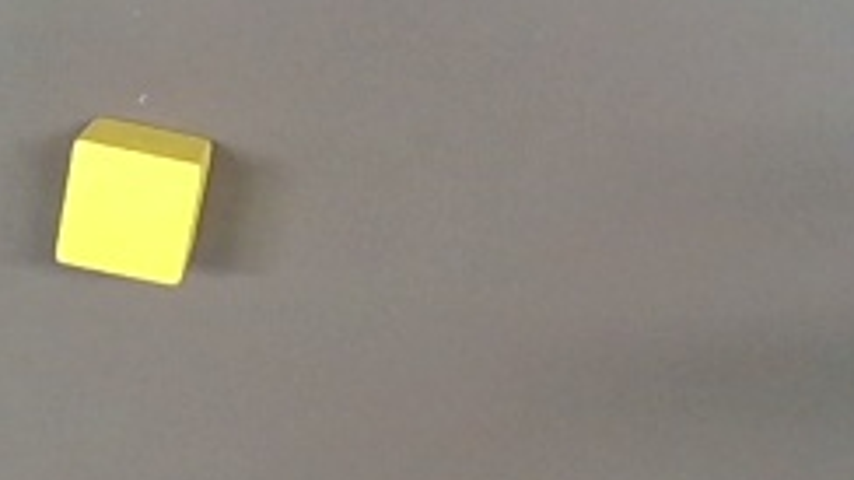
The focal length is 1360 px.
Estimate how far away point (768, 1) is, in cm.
54.9
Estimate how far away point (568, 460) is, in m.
0.597
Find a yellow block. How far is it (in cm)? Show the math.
Location: (134, 176)
Opposite edges: (118, 275), (147, 128)
Size in the image = √((147 − 118)² + (275 − 128)²) = 150 px
Actual size ≈ 5.9 cm
Depth = focal length × actual size / size in the image = 1360 × 5.9 / 150 = 53.5 cm
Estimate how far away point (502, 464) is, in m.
0.597
